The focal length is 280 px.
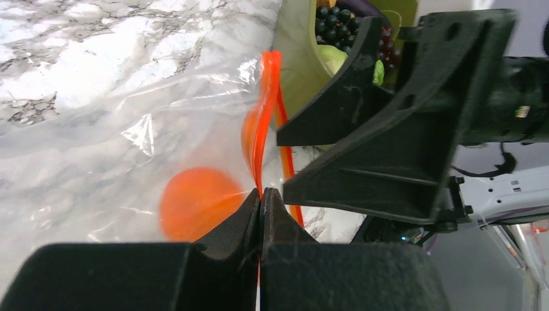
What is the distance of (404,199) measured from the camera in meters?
0.15

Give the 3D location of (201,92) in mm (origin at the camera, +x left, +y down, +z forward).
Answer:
(114, -101, 424)

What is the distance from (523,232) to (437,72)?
1.01 m

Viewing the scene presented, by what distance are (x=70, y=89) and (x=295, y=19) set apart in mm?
307

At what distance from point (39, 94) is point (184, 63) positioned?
184mm

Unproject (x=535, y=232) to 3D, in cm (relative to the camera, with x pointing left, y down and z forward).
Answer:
(-79.9, 22.6, 85.8)

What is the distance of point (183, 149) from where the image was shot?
37.9 cm

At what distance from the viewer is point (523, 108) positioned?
0.16 metres

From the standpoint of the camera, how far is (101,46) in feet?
1.20

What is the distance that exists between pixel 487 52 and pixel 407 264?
0.12 meters

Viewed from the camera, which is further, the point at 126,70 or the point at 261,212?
the point at 126,70

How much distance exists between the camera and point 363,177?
15.0 centimetres

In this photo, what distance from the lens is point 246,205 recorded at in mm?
115

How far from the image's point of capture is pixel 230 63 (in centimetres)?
47.4

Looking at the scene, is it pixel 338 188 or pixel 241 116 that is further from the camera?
pixel 241 116

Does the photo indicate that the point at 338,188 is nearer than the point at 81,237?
Yes

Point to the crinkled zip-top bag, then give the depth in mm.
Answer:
(98, 149), 323 mm

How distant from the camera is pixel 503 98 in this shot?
0.524 feet
